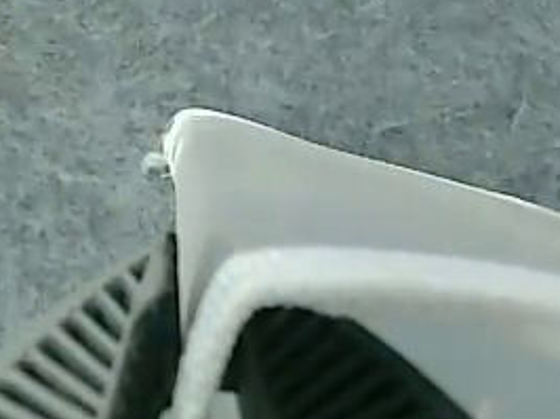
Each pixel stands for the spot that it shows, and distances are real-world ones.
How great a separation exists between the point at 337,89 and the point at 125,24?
0.079 metres

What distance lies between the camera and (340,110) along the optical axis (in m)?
0.336

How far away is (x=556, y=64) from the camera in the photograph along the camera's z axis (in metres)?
0.371

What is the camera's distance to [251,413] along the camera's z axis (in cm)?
11.1

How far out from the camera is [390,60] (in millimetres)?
352

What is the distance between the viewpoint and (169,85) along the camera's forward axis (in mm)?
321

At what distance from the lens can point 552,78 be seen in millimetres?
368

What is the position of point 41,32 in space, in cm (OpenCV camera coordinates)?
(-8.0, -5.9, 31.7)

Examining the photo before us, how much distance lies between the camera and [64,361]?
109mm

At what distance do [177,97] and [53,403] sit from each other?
0.227m

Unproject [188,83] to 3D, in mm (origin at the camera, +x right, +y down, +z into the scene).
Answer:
(-31, -43, 324)

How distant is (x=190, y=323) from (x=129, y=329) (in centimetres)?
1.3

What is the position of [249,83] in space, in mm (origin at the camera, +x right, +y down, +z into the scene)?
(-11, -44, 330)

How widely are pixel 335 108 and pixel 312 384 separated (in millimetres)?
235

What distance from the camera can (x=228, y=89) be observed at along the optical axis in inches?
12.84

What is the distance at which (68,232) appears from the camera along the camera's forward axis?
292 millimetres
